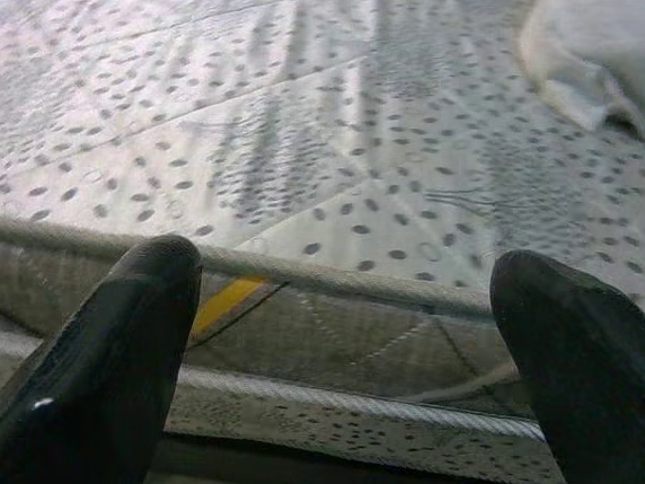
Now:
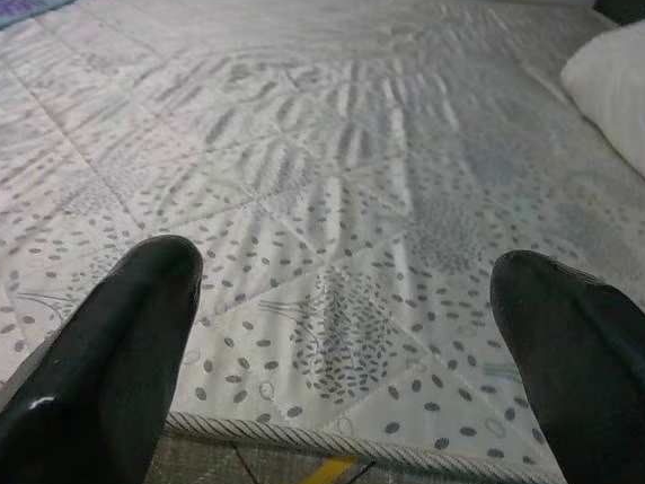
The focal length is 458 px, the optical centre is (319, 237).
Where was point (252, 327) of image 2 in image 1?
[167, 148]
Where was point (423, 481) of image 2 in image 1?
[341, 302]
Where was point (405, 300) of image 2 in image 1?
[349, 125]
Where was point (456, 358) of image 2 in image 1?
[397, 183]
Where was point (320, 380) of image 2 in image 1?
[237, 200]
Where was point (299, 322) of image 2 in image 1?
[222, 143]
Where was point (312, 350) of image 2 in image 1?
[233, 171]
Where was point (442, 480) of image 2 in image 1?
[362, 301]
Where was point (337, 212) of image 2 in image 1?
[287, 35]
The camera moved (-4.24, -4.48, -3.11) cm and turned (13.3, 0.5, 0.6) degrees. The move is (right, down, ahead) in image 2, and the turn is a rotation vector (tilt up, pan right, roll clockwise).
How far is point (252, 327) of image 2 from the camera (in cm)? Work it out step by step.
Same point in image 1: (167, 148)
Lens distortion: small
With the camera's turn undone = (167, 148) rotated by (-13.3, -0.5, -0.6) degrees = (165, 257)
Parallax in x = 165 - 252 = -87 px
Pixels from centre = 165 - 319 = -154 px
Depth = (focal length · move right - pixels from centre · move ahead) / parallax = (458 · (-4.24) - (-154) · (-3.11)) / (-87) = (-1941.92 - 478.94) / (-87) = -2420.86 / (-87) = 27.8 cm
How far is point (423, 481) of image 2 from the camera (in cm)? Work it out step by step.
Same point in image 1: (341, 302)
Lens distortion: small
With the camera's turn undone = (341, 302) rotated by (-13.3, -0.5, -0.6) degrees = (340, 416)
Parallax in x = 340 - 423 = -83 px
Pixels from centre = 340 - 319 = 21 px
Depth = (focal length · move right - pixels from centre · move ahead) / parallax = (458 · (-4.24) - 21 · (-3.11)) / (-83) = (-1941.92 - (-65.31)) / (-83) = -1876.61 / (-83) = 22.6 cm
